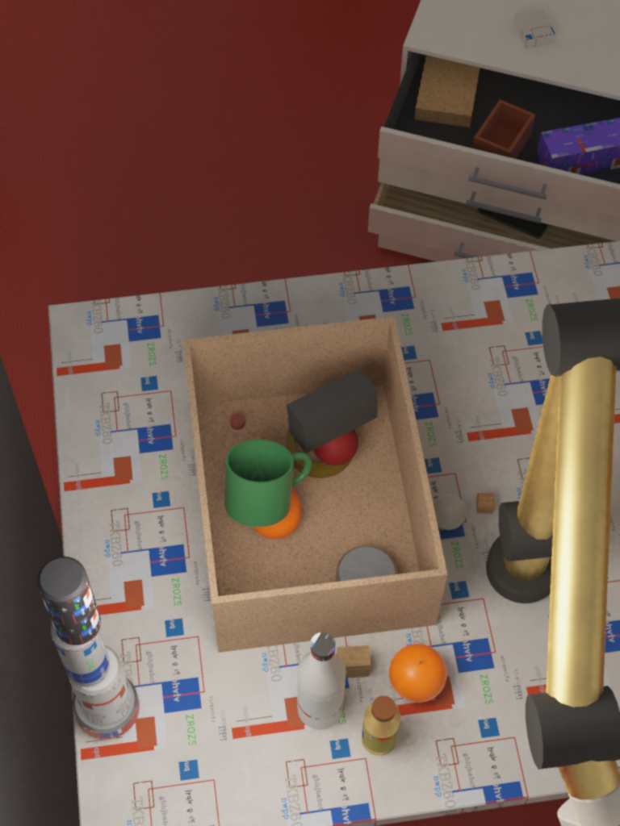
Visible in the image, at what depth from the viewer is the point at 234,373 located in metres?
2.020

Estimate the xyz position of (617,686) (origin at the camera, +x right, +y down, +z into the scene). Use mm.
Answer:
(412, 367, 1869)

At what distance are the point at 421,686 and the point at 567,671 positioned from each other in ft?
1.291

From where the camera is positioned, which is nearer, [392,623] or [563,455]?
[563,455]

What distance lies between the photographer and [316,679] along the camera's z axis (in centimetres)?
169.9

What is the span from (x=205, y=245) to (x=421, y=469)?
1.566 m

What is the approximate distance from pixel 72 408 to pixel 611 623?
2.762 ft

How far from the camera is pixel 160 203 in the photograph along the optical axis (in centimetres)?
334.5

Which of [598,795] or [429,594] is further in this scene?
[429,594]

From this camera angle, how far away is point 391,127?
2.897m

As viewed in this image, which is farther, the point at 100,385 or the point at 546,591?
the point at 100,385

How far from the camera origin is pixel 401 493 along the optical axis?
79.18 inches

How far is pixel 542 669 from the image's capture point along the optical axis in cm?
188.0

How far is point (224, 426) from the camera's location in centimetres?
206.5

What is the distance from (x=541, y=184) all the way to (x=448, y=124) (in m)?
0.264

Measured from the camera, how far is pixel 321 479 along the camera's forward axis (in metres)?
2.021

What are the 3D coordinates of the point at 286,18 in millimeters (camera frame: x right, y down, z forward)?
(-63, -1040, 3666)
